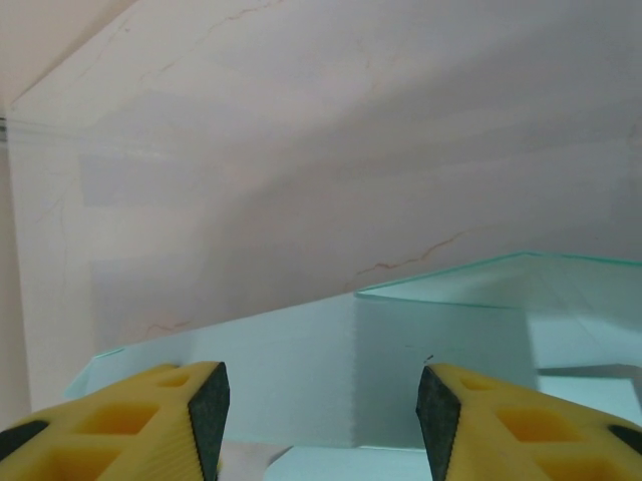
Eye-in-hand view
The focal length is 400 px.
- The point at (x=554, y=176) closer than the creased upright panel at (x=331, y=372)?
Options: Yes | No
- No
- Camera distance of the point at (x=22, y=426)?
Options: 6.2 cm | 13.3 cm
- 6.2 cm
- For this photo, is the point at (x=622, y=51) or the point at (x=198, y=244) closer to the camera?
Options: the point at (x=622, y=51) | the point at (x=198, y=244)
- the point at (x=622, y=51)
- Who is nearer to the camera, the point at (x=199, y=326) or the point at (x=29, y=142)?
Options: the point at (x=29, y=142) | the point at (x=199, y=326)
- the point at (x=199, y=326)
